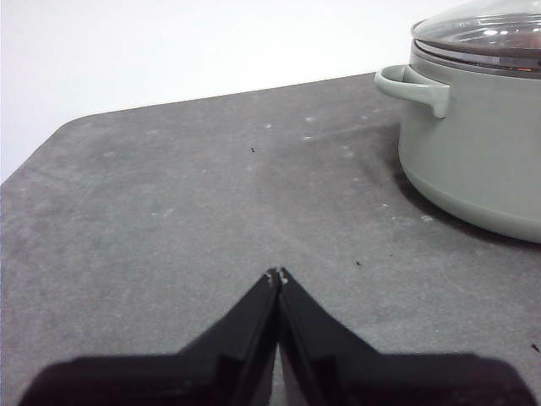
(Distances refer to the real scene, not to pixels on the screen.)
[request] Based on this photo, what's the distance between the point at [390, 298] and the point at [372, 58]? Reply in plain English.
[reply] Roughly 62.2 cm.
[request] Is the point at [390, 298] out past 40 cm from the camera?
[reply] no
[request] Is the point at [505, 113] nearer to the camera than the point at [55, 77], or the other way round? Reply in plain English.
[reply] It's the point at [505, 113].
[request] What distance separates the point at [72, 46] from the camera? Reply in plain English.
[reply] Estimated at 70.3 cm.
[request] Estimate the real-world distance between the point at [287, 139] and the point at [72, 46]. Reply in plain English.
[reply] ~46.4 cm
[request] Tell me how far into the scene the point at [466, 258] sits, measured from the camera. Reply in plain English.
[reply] Around 30.4 cm.
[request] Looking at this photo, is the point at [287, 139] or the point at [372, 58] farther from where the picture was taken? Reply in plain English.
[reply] Farther: the point at [372, 58]
